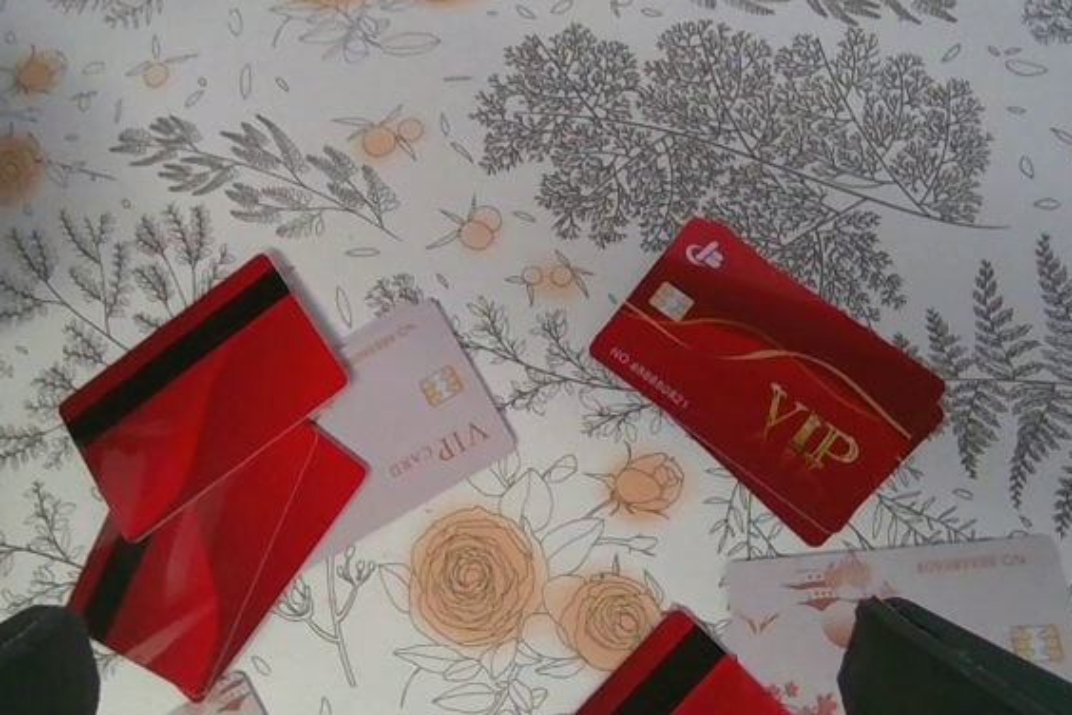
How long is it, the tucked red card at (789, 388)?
87 millimeters
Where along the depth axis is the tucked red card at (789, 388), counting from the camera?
232 millimeters
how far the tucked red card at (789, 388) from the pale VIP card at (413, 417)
109 millimeters
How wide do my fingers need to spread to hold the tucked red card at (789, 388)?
55 millimeters
